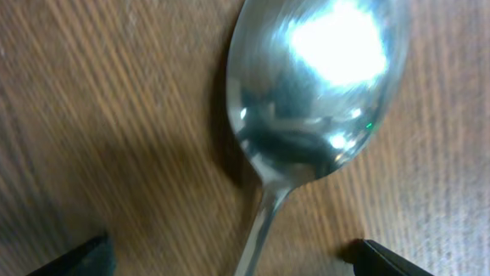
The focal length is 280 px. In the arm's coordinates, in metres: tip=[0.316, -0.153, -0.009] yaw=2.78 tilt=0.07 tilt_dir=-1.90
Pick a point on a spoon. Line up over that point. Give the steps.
Spoon: at (318, 49)
Where the gripper would land: (231, 248)
Gap right in the image ≈ 0.021 m
Gap up in the image ≈ 0.065 m
Image right, in the arm's axes = (cos(yaw), sin(yaw)) = (cos(2.78), sin(2.78)) = (-0.935, 0.354)
Image up, in the arm's axes = (-sin(yaw), cos(yaw)) = (-0.354, -0.935)
Move = gap right × image right + gap up × image up = 0.021 × (-0.935, 0.354) + 0.065 × (-0.354, -0.935) = (-0.043, -0.053) m
Target = tip + move = (0.316, -0.153) + (-0.043, -0.053) = (0.273, -0.206) m
Length of the move = √((-0.043)² + (-0.053)²) = 0.068 m
Lined up to begin with (within 0.02 m)? 0.068 ≥ 0.02, so no
